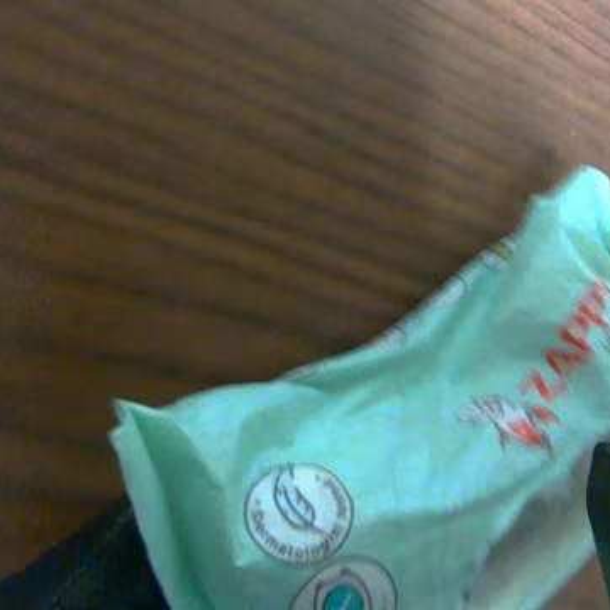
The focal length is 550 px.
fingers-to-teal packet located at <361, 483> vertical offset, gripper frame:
9 millimeters up
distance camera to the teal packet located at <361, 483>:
86 millimeters
